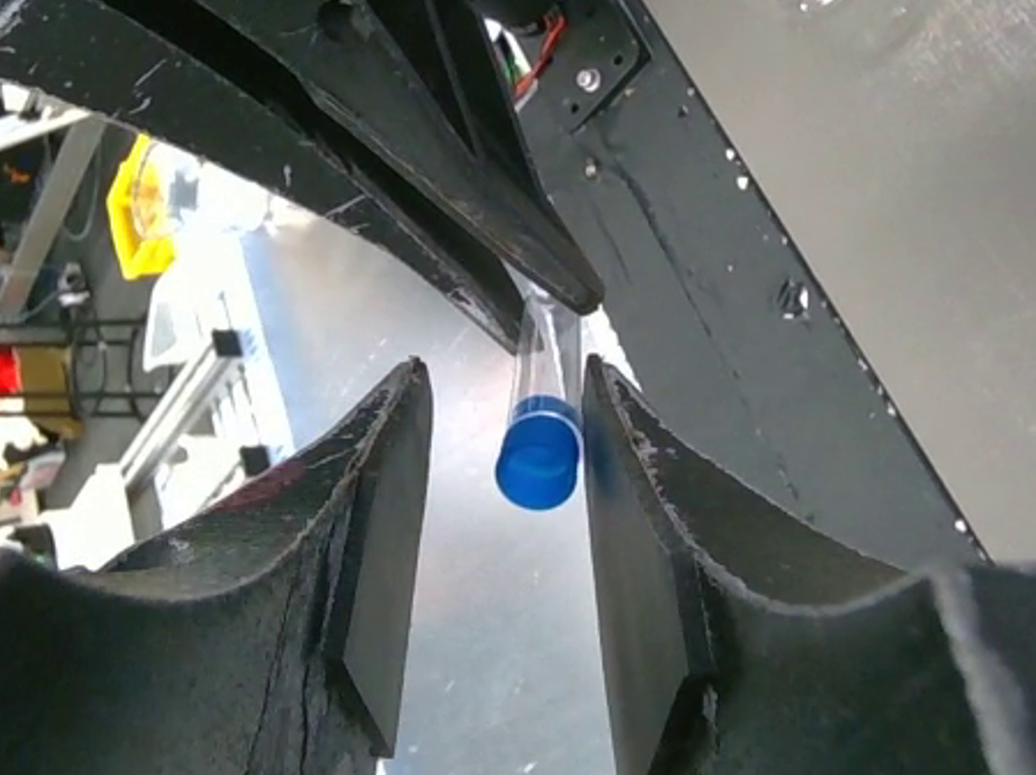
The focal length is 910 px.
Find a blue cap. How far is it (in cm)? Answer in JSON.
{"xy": [536, 462], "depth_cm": 13.9}
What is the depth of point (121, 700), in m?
0.041
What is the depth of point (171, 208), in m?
0.821
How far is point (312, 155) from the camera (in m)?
0.166
